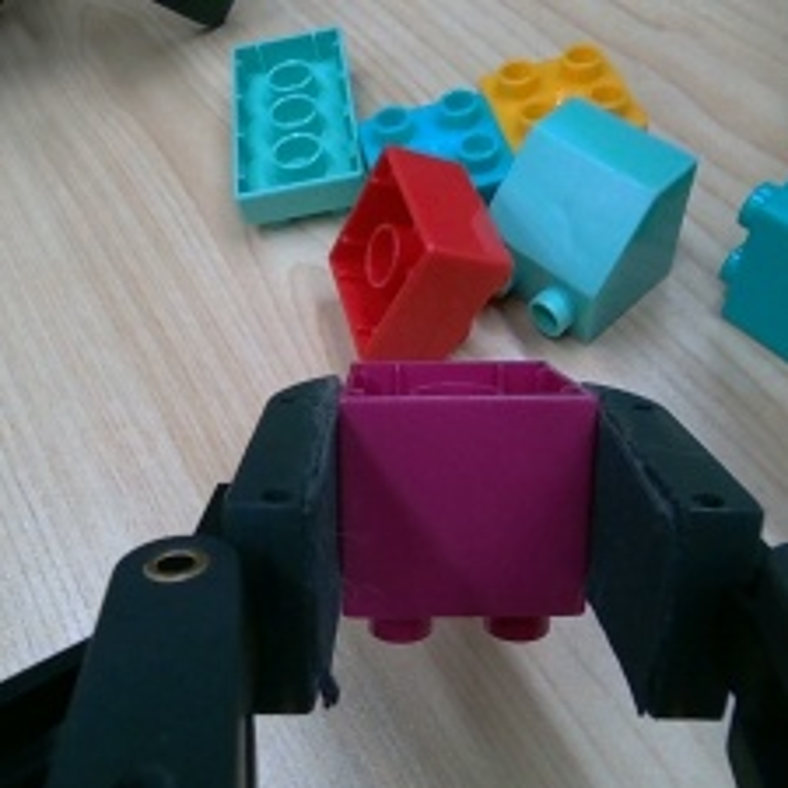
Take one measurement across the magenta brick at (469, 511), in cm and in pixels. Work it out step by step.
True span: about 3.6 cm
Endpoints: (469, 362), (469, 614)
Span in the image = 614 - 362 = 252 px
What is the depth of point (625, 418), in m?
0.091
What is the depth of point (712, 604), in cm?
7.4
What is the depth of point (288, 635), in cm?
7.7
